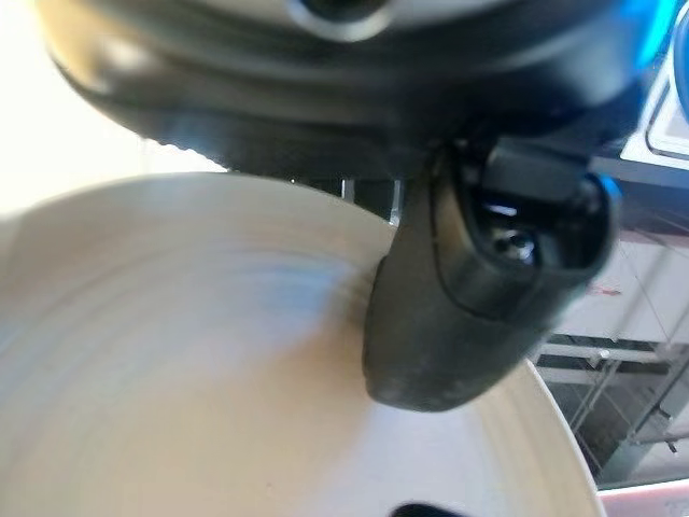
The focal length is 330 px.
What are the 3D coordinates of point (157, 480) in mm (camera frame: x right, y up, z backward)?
(-41, -42, -67)

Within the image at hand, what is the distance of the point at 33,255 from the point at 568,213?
0.308 feet

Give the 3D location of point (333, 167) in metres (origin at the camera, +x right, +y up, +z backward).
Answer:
(-0.005, 0.020, -0.062)

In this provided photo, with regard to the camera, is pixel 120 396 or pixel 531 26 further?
pixel 120 396

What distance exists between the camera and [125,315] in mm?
73

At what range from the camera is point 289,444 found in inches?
3.03

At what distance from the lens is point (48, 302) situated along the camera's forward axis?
66mm

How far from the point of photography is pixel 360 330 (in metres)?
0.09

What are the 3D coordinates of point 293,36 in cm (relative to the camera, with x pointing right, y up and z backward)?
(-0.8, 2.8, -3.9)

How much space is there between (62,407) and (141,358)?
0.052 feet

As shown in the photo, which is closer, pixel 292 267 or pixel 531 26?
pixel 531 26

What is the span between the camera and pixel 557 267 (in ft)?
0.13

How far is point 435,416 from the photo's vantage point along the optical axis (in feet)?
0.28

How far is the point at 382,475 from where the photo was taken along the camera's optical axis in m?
0.08

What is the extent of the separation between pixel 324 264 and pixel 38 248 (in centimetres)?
5.7

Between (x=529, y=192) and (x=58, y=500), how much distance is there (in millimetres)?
100

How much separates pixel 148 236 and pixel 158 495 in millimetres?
55

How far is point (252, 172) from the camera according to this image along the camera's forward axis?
0.225 feet

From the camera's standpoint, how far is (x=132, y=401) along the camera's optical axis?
71 millimetres

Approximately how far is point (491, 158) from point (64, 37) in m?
0.06

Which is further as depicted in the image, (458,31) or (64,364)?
(64,364)
